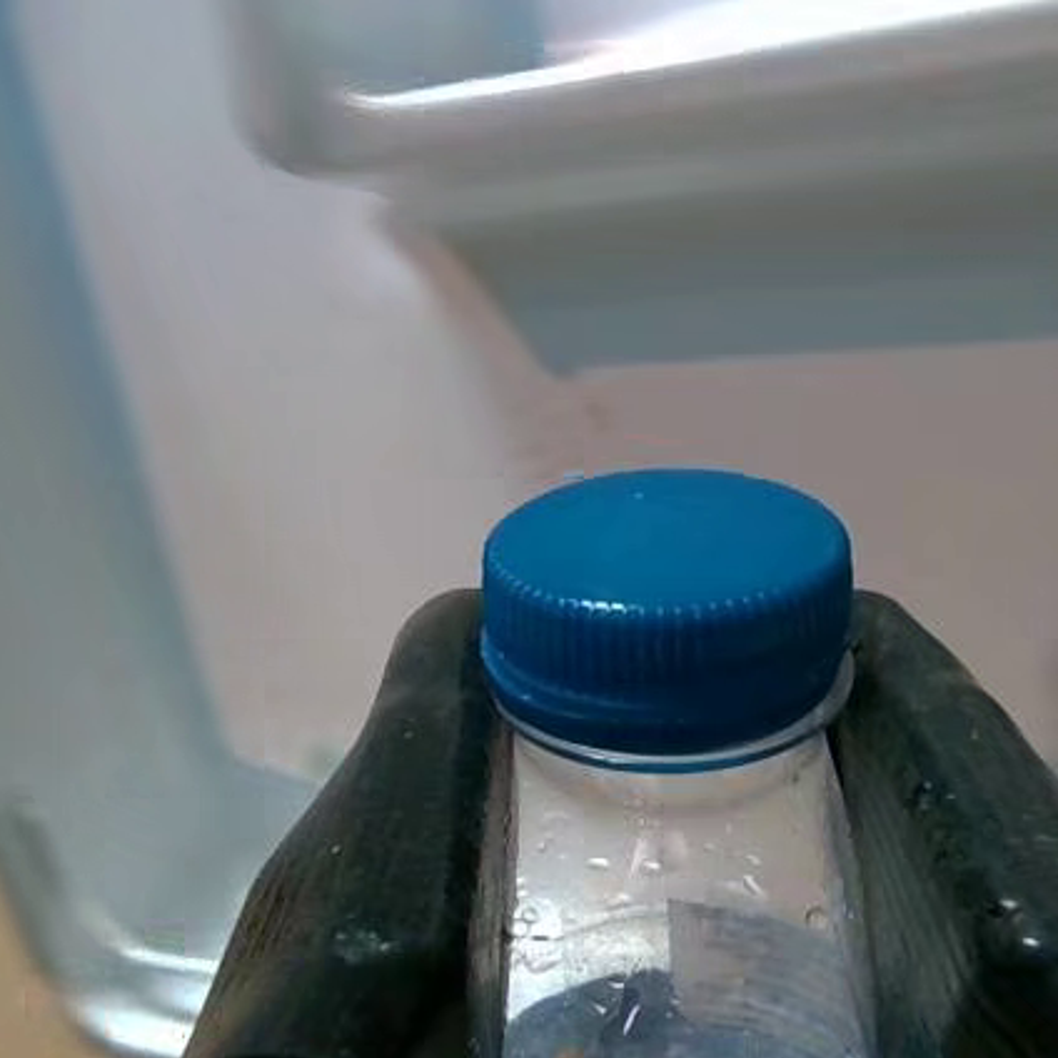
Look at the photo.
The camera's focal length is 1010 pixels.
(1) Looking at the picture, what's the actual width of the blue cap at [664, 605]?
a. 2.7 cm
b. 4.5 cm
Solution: a.
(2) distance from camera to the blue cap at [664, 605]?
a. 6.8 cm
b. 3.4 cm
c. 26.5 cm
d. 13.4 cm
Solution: a.
